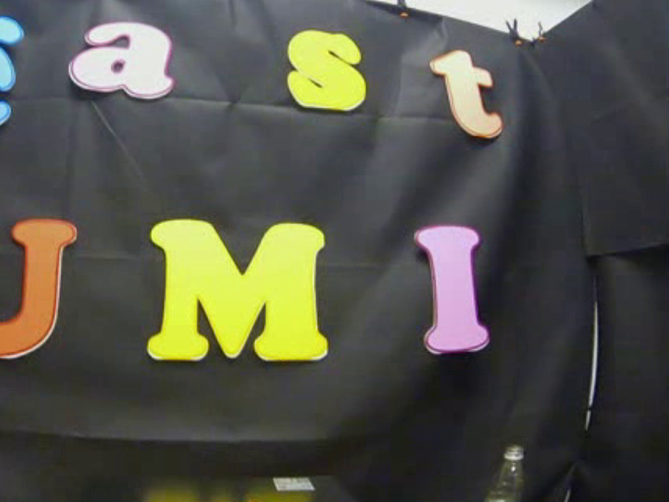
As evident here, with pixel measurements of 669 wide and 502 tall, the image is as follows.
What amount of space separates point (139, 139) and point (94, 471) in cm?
70.5

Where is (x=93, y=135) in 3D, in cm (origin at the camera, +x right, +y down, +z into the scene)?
(-44.4, -26.5, 85.8)

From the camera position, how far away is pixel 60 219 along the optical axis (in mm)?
795

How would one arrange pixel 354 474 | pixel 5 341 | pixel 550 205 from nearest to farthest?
pixel 5 341 → pixel 354 474 → pixel 550 205

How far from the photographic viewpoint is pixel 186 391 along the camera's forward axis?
788 millimetres

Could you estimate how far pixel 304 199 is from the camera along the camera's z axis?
3.201 ft

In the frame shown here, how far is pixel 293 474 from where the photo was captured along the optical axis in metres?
0.814

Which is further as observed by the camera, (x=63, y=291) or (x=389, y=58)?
(x=389, y=58)

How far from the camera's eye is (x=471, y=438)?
950 mm

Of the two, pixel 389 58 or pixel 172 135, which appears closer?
pixel 172 135

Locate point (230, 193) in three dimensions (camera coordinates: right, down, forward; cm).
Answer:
(-19.1, -12.4, 92.3)

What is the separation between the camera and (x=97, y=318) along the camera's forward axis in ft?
2.531

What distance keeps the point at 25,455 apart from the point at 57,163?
0.625m

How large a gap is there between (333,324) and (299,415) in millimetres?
196

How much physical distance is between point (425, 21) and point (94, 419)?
51.95 inches

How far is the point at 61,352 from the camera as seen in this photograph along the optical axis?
0.733 m

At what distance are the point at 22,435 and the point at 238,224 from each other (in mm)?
586

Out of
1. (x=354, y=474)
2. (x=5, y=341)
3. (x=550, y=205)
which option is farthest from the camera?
(x=550, y=205)

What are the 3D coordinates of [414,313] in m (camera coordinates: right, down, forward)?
(0.162, 0.131, 0.966)

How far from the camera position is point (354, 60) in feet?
3.706

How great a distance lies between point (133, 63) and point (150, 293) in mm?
560

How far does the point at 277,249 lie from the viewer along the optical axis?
920mm

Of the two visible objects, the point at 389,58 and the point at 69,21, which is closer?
the point at 69,21
